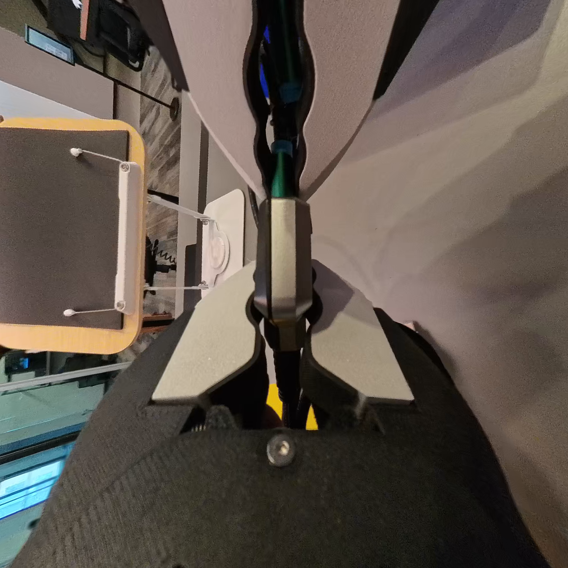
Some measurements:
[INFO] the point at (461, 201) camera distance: 8 inches
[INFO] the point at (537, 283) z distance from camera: 6 inches
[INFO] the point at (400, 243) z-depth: 9 inches
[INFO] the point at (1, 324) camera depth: 14 inches
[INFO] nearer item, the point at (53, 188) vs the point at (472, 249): the point at (472, 249)
